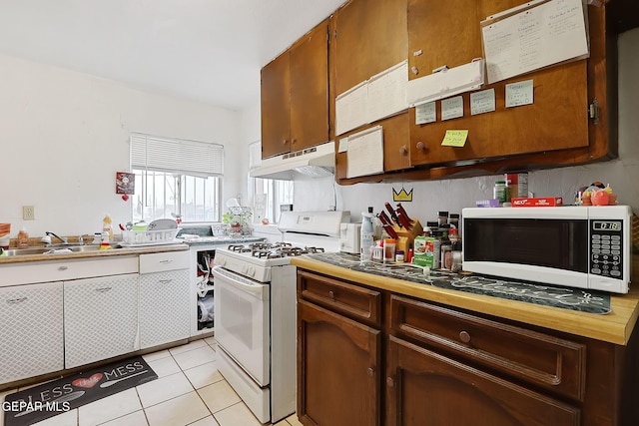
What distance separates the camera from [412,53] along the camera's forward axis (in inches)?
50.0

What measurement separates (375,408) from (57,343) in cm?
226

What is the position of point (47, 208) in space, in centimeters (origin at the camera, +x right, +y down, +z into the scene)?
(-233, -4, 250)

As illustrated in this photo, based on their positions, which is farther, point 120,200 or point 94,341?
point 120,200

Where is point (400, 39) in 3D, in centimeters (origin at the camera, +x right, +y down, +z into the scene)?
(38, -81, 137)

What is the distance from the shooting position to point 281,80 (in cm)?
227

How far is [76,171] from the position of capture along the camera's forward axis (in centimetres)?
263

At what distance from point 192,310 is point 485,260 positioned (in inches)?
97.2

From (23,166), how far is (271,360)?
2.60 m

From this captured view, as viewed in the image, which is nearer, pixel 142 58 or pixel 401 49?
pixel 401 49

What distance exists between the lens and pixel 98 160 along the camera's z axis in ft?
8.98

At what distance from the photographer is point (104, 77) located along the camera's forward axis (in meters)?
2.69

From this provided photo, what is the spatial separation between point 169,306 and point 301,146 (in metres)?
1.78

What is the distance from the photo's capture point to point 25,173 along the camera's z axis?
242cm

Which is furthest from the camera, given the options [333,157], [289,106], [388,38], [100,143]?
[100,143]

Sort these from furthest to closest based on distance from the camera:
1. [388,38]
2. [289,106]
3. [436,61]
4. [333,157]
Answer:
[289,106] → [333,157] → [388,38] → [436,61]

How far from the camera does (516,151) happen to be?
101 cm

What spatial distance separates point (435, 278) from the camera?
1.08m

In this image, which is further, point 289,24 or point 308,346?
point 289,24

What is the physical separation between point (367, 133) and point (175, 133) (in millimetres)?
2469

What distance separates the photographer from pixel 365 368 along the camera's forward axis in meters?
1.18

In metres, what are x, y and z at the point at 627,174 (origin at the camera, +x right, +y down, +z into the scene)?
(1.11, -0.14, 1.06)

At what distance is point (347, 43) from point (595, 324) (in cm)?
164
